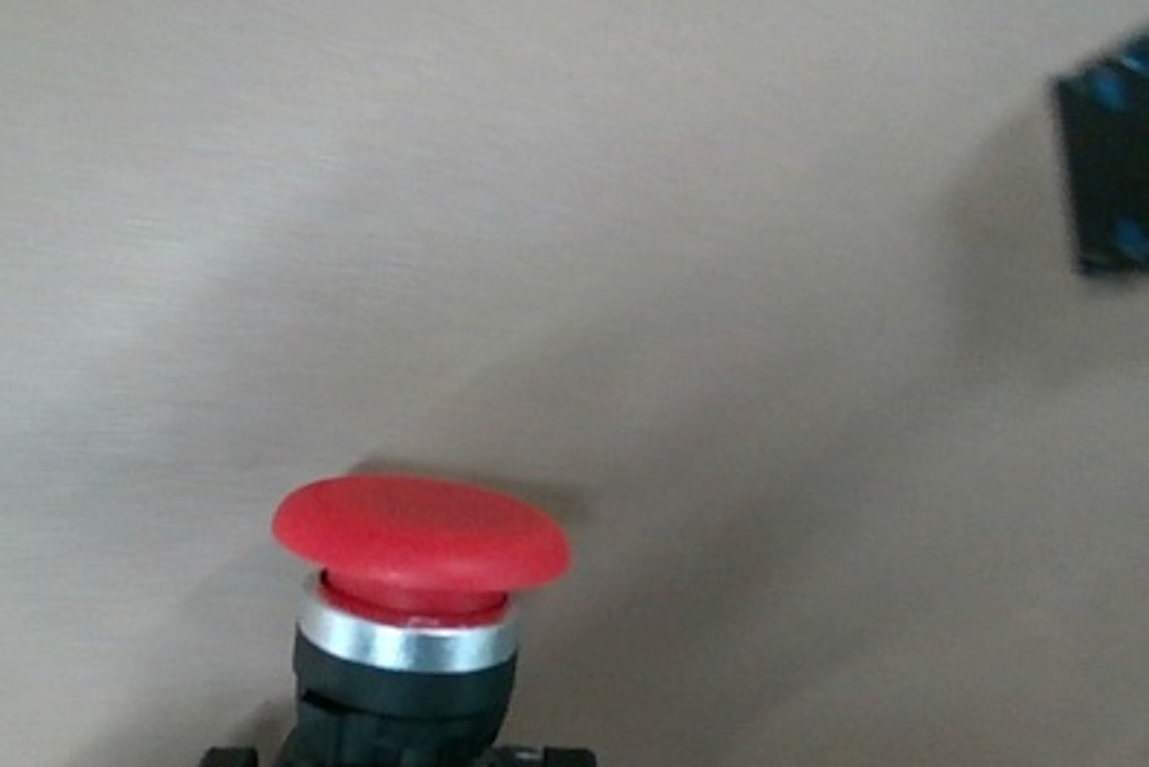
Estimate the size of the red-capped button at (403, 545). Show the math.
Actual span ~ 3.8 cm
Edges: (272, 527), (564, 569)
Apparent span = sqrt((564 - 272)**2 + (569 - 527)**2) = 295 px
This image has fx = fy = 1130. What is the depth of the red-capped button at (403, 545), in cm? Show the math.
Depth = focal length * actual span / apparent span = 1130 * 3.8 / 295 = 14.6 cm
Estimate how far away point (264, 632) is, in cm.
17.3
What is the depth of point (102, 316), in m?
0.170
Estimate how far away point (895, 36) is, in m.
0.175
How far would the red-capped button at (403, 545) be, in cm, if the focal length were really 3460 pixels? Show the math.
Depth = focal length * actual span / apparent span = 3460 * 3.8 / 295 = 44.6 cm
